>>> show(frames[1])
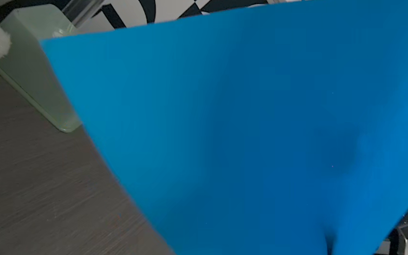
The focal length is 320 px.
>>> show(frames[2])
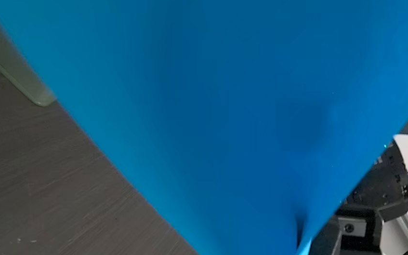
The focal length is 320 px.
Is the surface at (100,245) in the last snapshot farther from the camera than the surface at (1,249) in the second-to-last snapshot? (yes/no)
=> yes
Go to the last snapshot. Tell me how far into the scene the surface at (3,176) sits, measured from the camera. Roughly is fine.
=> 0.56 metres
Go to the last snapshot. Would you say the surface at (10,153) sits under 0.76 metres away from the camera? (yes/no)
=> yes
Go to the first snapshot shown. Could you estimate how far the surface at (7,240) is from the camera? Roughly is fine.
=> 0.52 metres
